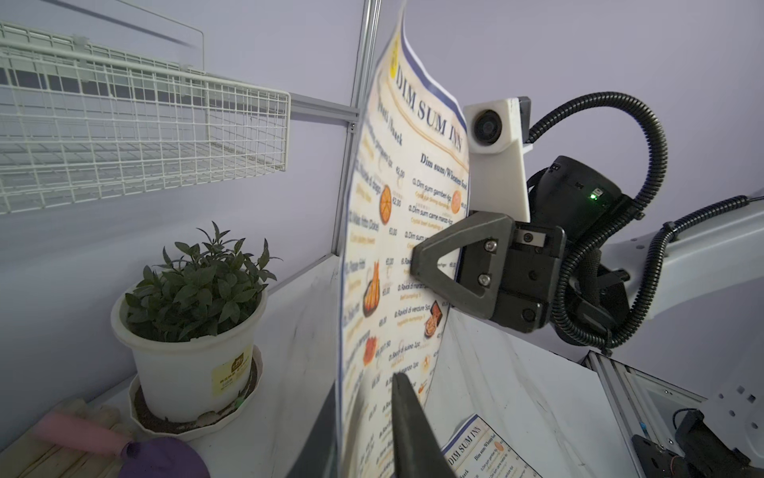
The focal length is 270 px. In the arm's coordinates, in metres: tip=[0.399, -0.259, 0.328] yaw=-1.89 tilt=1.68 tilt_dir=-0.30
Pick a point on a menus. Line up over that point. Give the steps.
Menus: at (407, 190)
Spot straight below the gripper: (367, 425)
Error right in the image: about 0.005 m
Error up in the image: about 0.055 m
Image right, in the arm's axes = (cos(yaw), sin(yaw)) = (cos(-1.89), sin(-1.89)) = (-0.314, -0.949)
Image up, in the arm's axes = (-sin(yaw), cos(yaw)) = (0.949, -0.314)
Move = error right * image right + error up * image up = 0.005 * (-0.314, -0.949) + 0.055 * (0.949, -0.314) = (0.051, -0.022) m
Target = tip + move = (0.399, -0.259) + (0.051, -0.022) = (0.450, -0.281) m
Length of the move = sqrt(0.051^2 + (-0.022)^2) = 0.056 m
Already lined up (within 0.02 m)? 0.056 >= 0.02, so no
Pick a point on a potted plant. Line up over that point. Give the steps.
Potted plant: at (187, 316)
Spot straight below the gripper: (367, 425)
Error right in the image: about -0.196 m
Error up in the image: about 0.192 m
Image right, in the arm's axes = (cos(yaw), sin(yaw)) = (cos(-1.89), sin(-1.89)) = (-0.314, -0.949)
Image up, in the arm's axes = (-sin(yaw), cos(yaw)) = (0.949, -0.314)
Move = error right * image right + error up * image up = -0.196 * (-0.314, -0.949) + 0.192 * (0.949, -0.314) = (0.244, 0.126) m
Target = tip + move = (0.399, -0.259) + (0.244, 0.126) = (0.643, -0.133) m
Length of the move = sqrt(0.244^2 + 0.126^2) = 0.275 m
Already lined up (within 0.02 m)? 0.275 >= 0.02, so no
